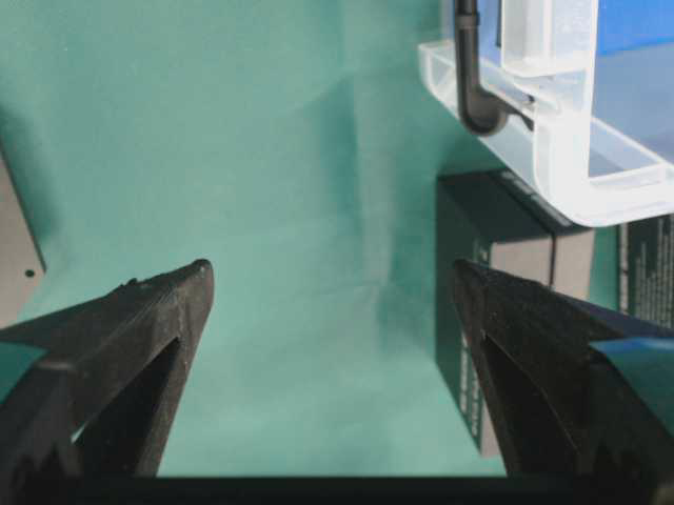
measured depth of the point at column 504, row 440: 13.0 centimeters
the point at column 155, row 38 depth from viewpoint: 33.7 centimeters
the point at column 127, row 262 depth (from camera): 39.1 centimeters
